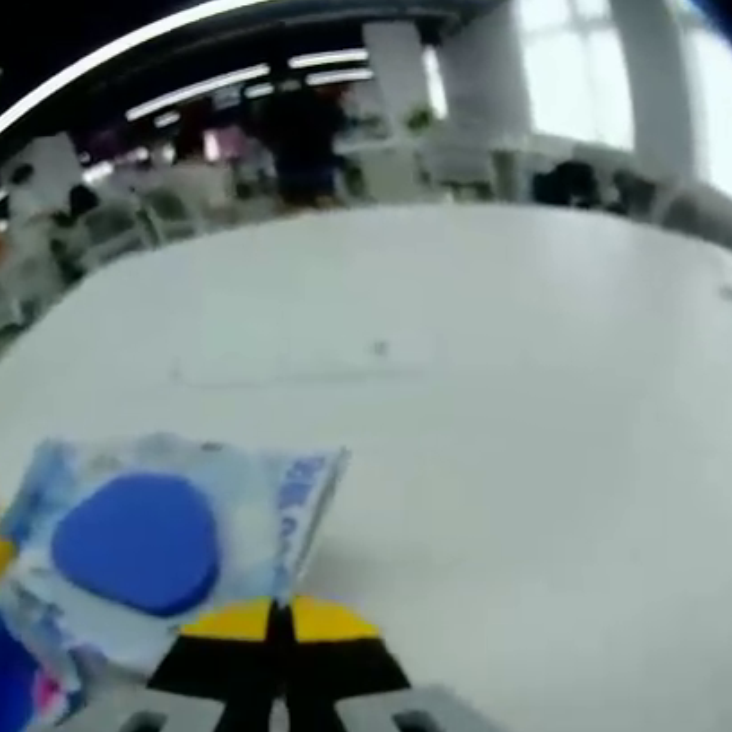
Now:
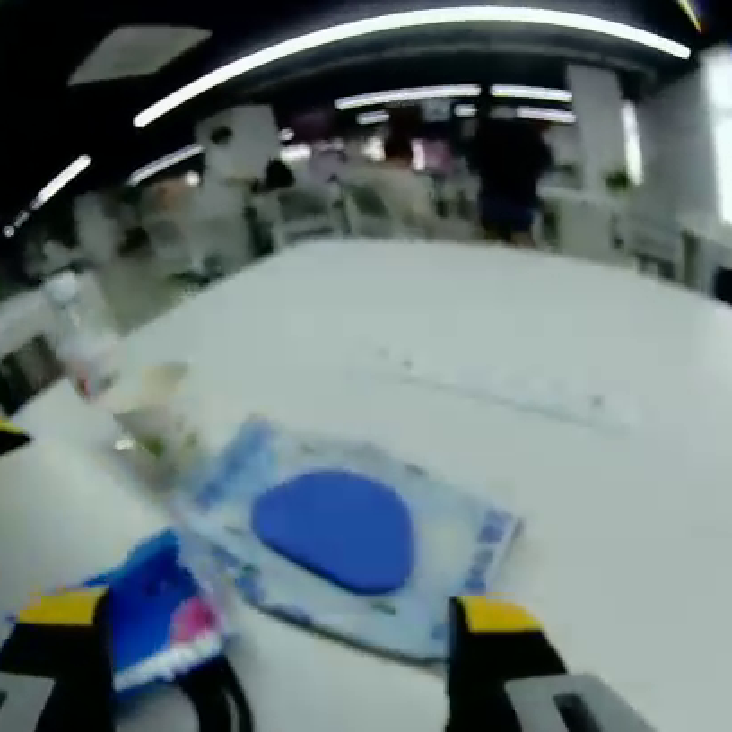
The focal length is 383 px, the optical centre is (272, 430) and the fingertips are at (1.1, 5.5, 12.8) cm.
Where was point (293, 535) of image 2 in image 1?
[91, 563]
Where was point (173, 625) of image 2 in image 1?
[33, 701]
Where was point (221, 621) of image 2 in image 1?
[64, 681]
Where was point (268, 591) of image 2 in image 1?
[72, 631]
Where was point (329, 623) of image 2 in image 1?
[128, 658]
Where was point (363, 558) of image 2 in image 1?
[161, 572]
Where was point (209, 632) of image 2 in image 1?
[57, 696]
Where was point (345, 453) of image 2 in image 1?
[138, 452]
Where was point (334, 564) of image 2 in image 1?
[133, 587]
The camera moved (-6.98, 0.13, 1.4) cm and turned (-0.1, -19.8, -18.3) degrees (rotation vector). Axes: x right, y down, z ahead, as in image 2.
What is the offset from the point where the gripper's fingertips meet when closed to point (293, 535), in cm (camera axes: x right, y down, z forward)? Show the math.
In image 1: (91, 563)
Lens distortion: too large to triangulate
Estimated depth ≈ 22.4 cm
Right of the camera ≈ 1.3 cm
Down from the camera ≈ 6.3 cm
Offset = (right, down, depth) - fingertips = (1.3, 6.3, 22.4) - (1.1, 5.5, 12.8) = (0.2, 0.8, 9.6) cm
Between the fingers? no
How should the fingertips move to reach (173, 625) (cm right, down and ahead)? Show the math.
In image 1: (33, 701)
Lens distortion: too large to triangulate
Estimated depth ≈ 17.7 cm
Right of the camera ≈ -5.2 cm
Down from the camera ≈ 10.2 cm
Offset = (right, down, depth) - fingertips = (-5.2, 10.2, 17.7) - (1.1, 5.5, 12.8) = (-6.3, 4.7, 4.9) cm
Between the fingers? no
